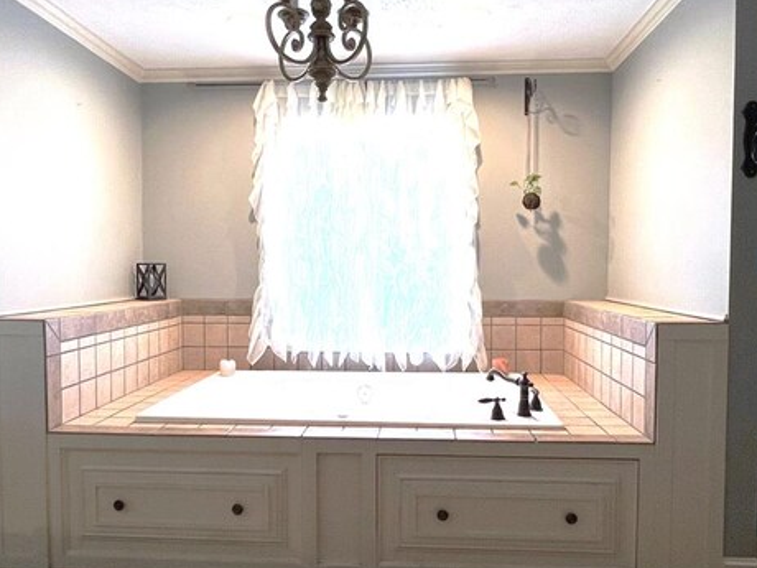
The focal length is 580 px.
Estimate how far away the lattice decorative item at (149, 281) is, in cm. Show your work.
Edge pixels: (151, 262), (151, 300)
True span ~ 20.2 cm
Span in pixels = 300 - 262 = 38 px
Depth = focal length * true span / span in pixels = 580 * 20.2 / 38 = 308.3 cm
